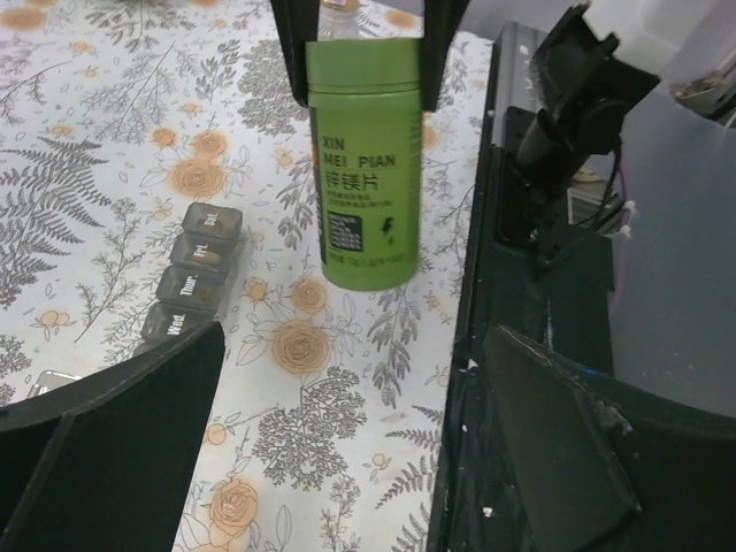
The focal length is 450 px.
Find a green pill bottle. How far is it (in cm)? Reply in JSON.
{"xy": [363, 81], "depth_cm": 16.6}
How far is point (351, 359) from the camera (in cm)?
31.7
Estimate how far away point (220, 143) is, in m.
0.399
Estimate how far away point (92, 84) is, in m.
0.408
